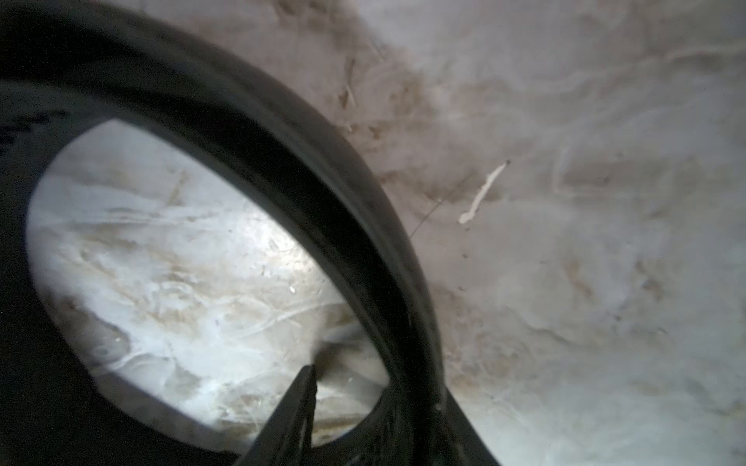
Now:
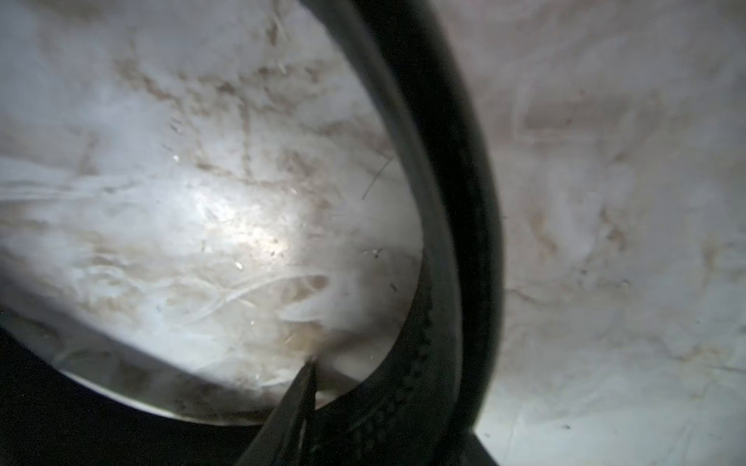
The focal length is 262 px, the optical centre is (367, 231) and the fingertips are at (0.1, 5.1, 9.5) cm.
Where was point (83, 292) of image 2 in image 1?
[155, 304]
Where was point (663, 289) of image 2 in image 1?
[702, 341]
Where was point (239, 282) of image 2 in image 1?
[291, 304]
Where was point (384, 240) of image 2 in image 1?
[426, 276]
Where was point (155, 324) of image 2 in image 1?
[212, 336]
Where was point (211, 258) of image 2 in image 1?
[269, 281]
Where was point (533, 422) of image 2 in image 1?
[561, 462]
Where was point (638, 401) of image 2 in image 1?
[674, 452]
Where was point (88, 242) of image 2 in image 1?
[166, 261]
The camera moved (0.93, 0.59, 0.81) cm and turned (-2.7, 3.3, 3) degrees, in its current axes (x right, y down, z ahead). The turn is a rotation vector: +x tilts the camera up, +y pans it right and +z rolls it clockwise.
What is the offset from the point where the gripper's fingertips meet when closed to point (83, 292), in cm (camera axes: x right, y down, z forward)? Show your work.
Same point in image 1: (155, 304)
Lens distortion: small
Corrected for the turn = (155, 304) rotated by (2.7, -3.3, -3) degrees = (136, 306)
Parallax in x = 136 - 83 = 53 px
Pixels from centre = 136 - 367 = -231 px
Depth = (focal length * move right - pixels from centre * move ahead) / parallax = (262 * 0.93 - (-231) * 0.81) / 53 = (243.66 - (-187.11)) / 53 = 430.77 / 53 = 8.1 cm
Right of the camera = (x - centre x) * depth / focal length = (83 - 367) * 8.1 / 262 = -8.8 cm
Down from the camera = (y - centre y) * depth / focal length = (292 - 231) * 8.1 / 262 = 1.9 cm
Offset = (right, down, depth) - fingertips = (-8.8, 1.9, 8.1) - (0.1, 5.1, 9.5) = (-8.9, -3.2, -1.4) cm
Between the fingers? no
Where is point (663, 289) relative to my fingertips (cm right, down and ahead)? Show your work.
Same point in image 1: (702, 341)
Lens distortion: small, but non-square pixels can throw off triangulation
Depth: about 8.3 cm
Right of the camera = (x - centre x) * depth / focal length = (663 - 367) * 8.3 / 262 = 9.4 cm
Down from the camera = (y - centre y) * depth / focal length = (289 - 231) * 8.3 / 262 = 1.8 cm
Offset = (right, down, depth) - fingertips = (9.4, 1.8, 8.3) - (0.1, 5.1, 9.5) = (9.3, -3.3, -1.2) cm
Between the fingers? no
